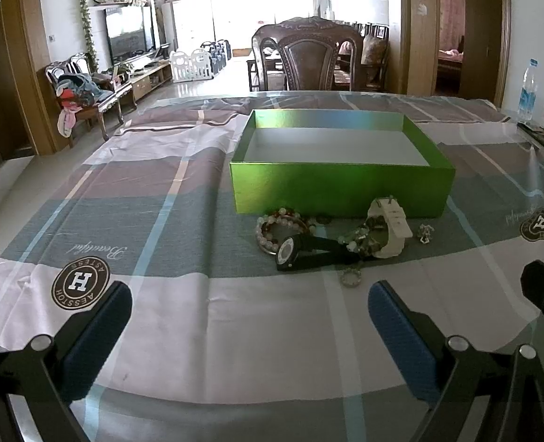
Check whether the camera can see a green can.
no
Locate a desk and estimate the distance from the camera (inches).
201,325, 9.7 inches
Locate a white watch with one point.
389,224
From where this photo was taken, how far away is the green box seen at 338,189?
12.9 inches
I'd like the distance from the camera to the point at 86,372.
2.6 inches
